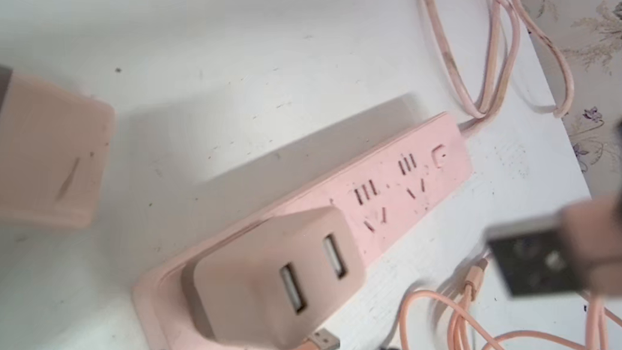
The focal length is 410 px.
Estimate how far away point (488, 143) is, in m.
0.365
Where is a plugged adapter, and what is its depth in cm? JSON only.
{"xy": [265, 288], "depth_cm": 10.5}
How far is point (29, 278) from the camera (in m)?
0.134
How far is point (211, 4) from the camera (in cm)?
20.7
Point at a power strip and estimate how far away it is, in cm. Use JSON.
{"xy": [400, 178], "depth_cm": 22.4}
